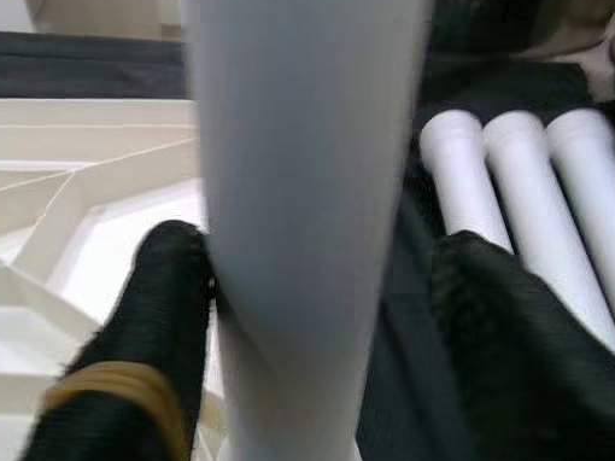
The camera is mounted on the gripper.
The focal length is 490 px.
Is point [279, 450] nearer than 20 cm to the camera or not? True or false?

True

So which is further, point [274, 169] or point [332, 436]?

point [332, 436]

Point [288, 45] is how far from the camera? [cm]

6.3

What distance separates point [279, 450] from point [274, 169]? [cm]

6.2

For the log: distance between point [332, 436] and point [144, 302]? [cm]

5.7

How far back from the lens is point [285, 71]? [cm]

6.5

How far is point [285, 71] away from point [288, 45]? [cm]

0.3

